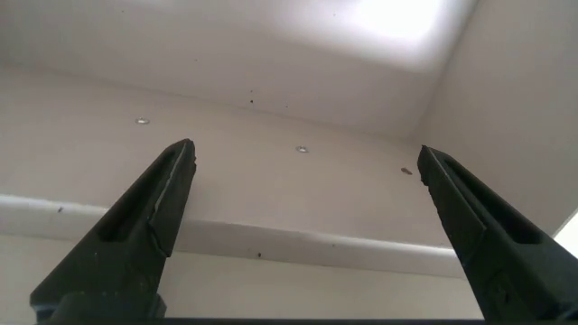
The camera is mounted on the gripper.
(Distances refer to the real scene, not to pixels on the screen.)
| the spot at (443, 97) → the spot at (191, 61) length | 20 cm. |
| the spot at (145, 41) → the spot at (222, 71) length | 6 cm. |
| the spot at (358, 56) → the spot at (398, 28) length | 4 cm. |
